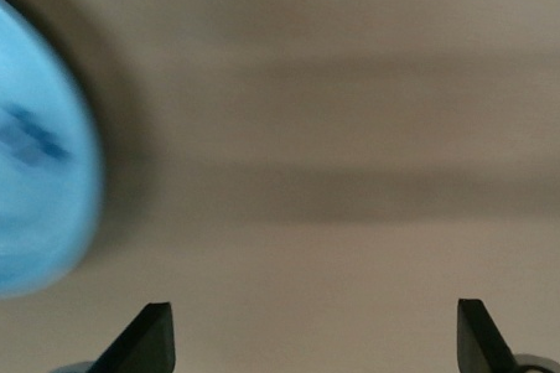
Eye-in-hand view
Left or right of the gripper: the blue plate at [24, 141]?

Left

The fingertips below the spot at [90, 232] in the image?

Yep

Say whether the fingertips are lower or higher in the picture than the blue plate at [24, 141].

Lower

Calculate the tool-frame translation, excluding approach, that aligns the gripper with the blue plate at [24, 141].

Left by 0.163 m / up by 0.047 m

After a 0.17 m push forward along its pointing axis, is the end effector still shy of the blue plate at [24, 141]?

Nope

